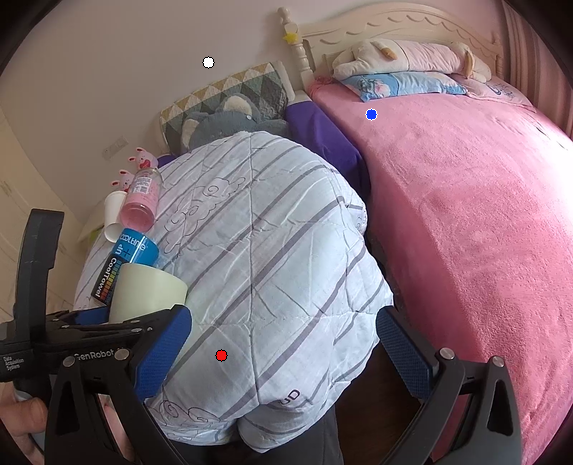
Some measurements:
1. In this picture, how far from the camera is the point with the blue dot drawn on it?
63.7 cm
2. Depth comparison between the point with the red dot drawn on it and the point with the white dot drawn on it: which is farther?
the point with the white dot drawn on it
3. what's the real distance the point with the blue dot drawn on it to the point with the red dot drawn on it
81.6 cm
